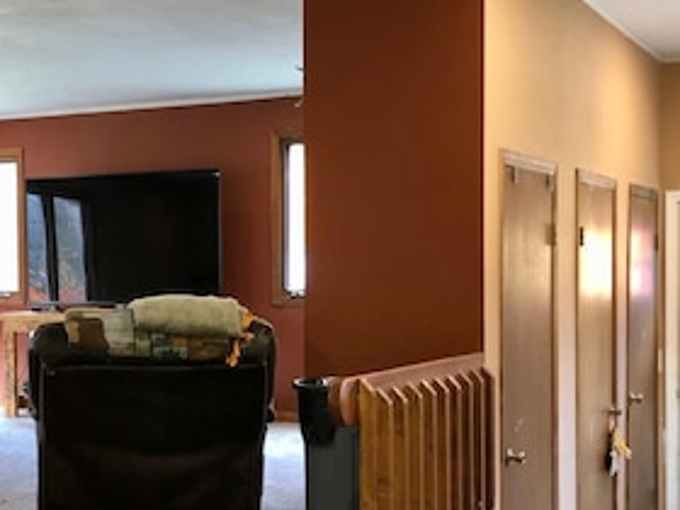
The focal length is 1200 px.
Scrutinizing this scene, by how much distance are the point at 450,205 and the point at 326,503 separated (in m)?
1.18

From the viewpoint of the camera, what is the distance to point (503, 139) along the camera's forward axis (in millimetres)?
4624

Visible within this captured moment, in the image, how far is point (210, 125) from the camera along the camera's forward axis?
947 cm

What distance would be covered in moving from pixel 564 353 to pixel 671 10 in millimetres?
1879

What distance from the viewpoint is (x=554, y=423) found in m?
5.21

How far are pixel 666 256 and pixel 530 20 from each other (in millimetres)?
2906

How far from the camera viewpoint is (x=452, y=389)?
3.88 meters

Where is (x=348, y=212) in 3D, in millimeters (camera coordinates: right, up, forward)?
(30, 162, 4658)

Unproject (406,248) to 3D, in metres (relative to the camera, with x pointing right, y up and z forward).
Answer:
(0.25, 0.02, 4.55)

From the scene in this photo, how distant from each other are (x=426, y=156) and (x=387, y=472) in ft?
5.17

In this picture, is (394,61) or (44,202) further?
(44,202)

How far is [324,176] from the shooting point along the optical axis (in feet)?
15.5

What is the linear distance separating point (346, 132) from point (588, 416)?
1995mm

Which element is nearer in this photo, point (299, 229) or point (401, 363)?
point (401, 363)

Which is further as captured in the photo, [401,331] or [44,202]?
[44,202]

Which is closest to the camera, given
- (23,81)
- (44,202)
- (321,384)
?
(321,384)

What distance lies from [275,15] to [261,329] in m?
1.83

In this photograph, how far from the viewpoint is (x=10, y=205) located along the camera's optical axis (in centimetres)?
1035

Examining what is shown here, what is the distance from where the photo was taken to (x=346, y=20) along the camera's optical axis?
4690 millimetres

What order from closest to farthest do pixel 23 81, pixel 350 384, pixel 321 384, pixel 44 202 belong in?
pixel 350 384 → pixel 321 384 → pixel 23 81 → pixel 44 202

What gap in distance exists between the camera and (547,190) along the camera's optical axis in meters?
5.12

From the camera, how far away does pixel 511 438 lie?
4.68 meters

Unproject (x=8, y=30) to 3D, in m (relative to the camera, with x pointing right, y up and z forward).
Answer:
(-1.80, 1.22, 6.44)
